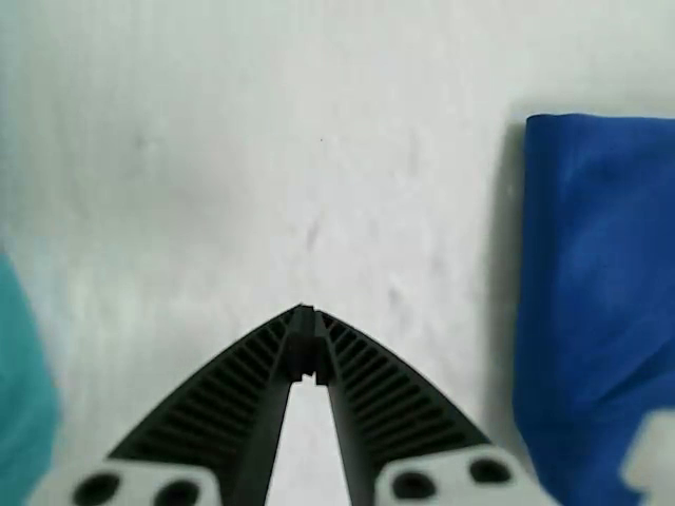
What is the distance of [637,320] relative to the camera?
0.158 metres

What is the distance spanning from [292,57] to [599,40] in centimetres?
10.5

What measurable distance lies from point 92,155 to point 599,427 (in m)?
0.198

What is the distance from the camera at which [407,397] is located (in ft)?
0.310

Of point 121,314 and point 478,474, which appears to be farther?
point 121,314

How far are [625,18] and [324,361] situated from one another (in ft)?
0.506

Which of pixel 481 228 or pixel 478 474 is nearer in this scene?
pixel 478 474

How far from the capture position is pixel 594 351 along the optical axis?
0.158 meters

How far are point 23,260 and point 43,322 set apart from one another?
2.3 centimetres

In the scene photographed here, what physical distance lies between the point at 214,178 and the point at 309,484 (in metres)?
0.122

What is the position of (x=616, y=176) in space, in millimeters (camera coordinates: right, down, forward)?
(91, -25, 156)

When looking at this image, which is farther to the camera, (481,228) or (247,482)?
(481,228)

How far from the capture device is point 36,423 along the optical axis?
168 mm

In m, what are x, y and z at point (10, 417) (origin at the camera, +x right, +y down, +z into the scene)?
(-0.109, 0.055, 0.158)

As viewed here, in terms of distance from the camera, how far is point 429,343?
0.179 metres

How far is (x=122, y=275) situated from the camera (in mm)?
173

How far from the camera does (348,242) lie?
0.172m

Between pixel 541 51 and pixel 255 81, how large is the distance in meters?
0.098

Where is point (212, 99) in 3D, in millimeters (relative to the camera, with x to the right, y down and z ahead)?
(-43, -53, 164)

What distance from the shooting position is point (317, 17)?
16.1 cm

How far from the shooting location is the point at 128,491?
2.71 inches
